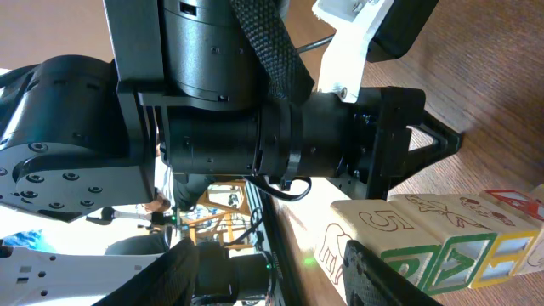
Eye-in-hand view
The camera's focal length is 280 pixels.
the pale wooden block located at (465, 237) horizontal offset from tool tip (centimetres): 7.2 right
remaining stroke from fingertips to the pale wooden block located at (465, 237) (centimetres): 0.7
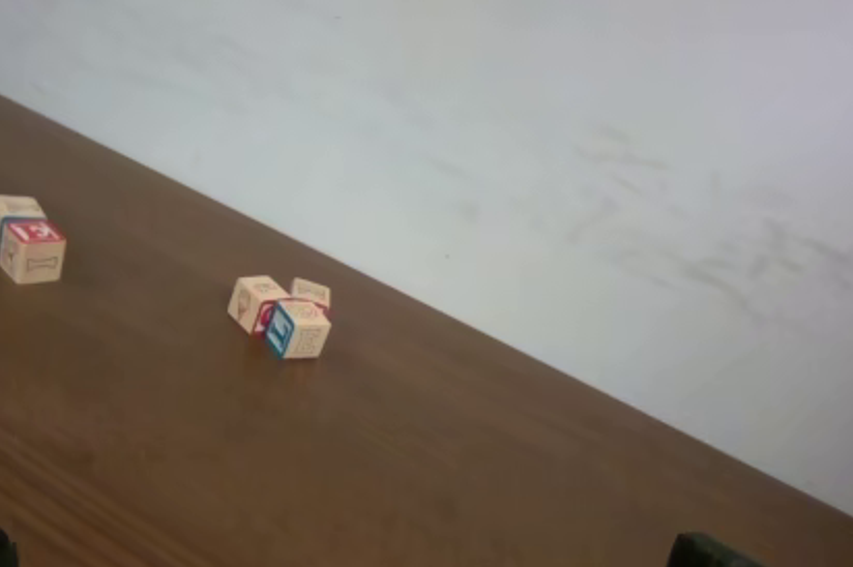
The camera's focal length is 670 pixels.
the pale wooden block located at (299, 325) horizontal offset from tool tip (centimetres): 2.9 left
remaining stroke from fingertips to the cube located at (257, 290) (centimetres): 37.0
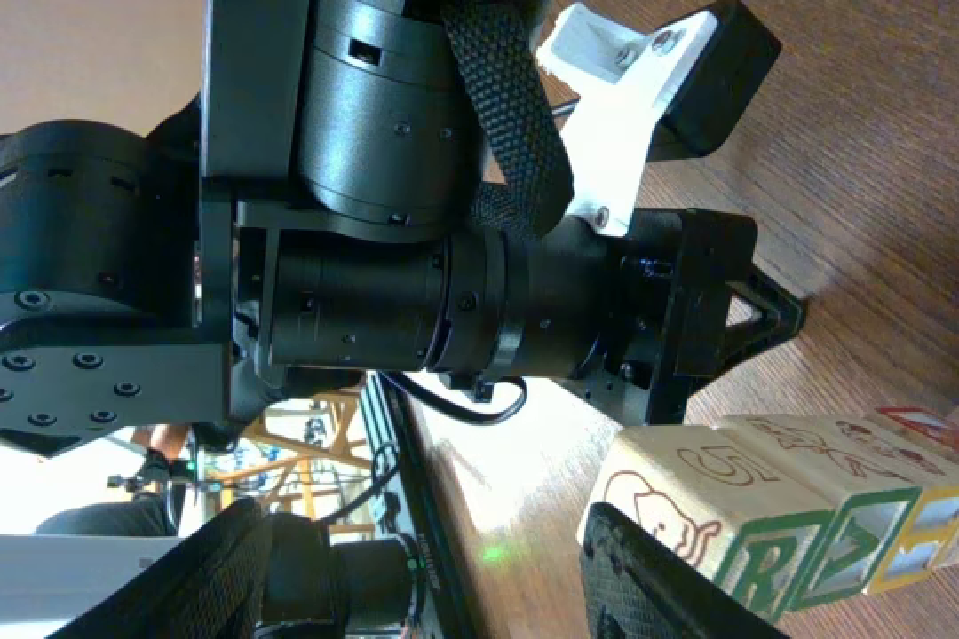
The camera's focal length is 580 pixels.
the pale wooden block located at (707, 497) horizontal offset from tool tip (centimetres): 5.1 right
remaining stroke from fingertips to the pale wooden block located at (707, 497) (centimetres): 0.8
